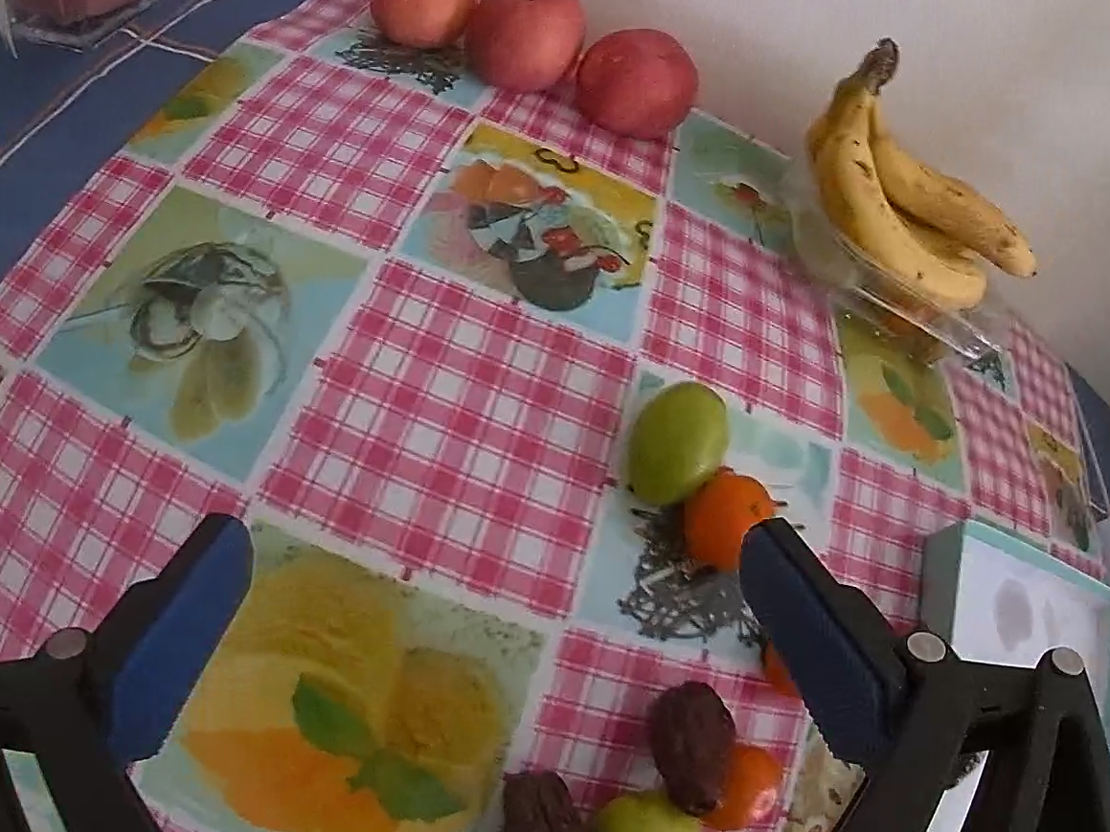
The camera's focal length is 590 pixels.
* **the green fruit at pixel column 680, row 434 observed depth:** 21.5 cm
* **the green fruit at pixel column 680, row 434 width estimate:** 5.1 cm
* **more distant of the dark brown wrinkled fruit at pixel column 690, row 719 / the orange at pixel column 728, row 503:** the orange
